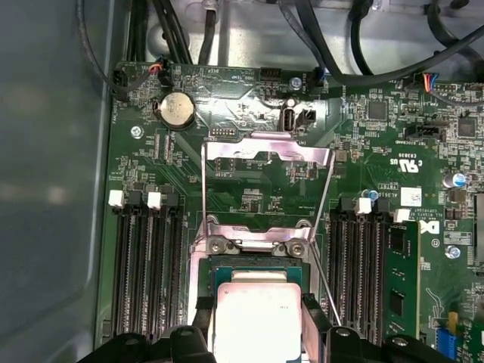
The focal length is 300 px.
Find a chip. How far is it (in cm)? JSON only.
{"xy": [466, 124], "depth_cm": 18.7}
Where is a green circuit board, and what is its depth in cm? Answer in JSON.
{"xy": [261, 193], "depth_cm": 18.0}
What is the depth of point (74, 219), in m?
0.15
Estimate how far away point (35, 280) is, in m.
0.12
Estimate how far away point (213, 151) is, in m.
0.14
